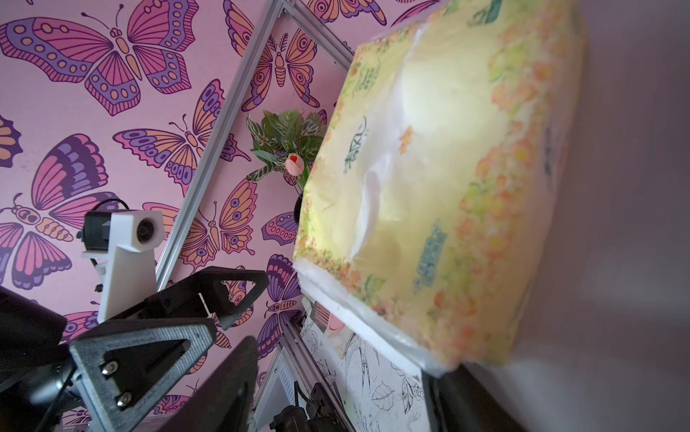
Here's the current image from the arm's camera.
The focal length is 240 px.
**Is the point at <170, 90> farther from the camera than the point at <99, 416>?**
Yes

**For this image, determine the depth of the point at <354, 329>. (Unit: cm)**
9.9 centimetres

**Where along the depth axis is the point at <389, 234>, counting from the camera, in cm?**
8.7 centimetres

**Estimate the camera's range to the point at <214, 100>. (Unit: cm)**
53.7 centimetres

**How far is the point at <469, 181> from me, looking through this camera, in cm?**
7.2 centimetres

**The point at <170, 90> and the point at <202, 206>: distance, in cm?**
23.4 centimetres

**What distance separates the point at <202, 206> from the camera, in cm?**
57.5 centimetres

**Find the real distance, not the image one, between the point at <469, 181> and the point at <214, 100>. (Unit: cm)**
60.4 centimetres

